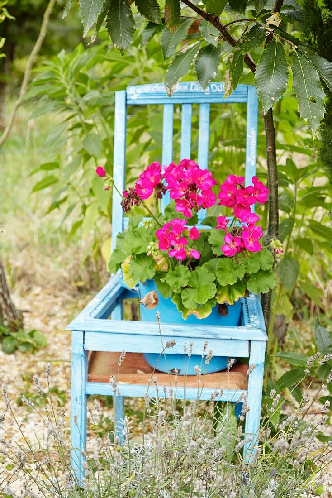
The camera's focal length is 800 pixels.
Are the camera and the blue plant pot seen at (177, 318) less than 4 feet apart? Answer yes or no.
Answer: No.
distance camera the chair leg seen at (78, 404)
In feet, please. Tell me briefly.
Answer: Somewhere near 6.0 feet.
what is distance of the spot at (77, 332) to the camera
In feet, please. Tell me briefly.
Answer: 5.9 feet.
What's the depth to the chair backrest seen at (187, 102)? In feet, please. Tell me briefly.
Answer: About 7.3 feet from the camera.
Work out how far the green leaf seen at (307, 90) is from the camera's viewpoint. In feet, please. Answer in a sentence.
Answer: The green leaf seen at (307, 90) sits about 5.2 feet away.
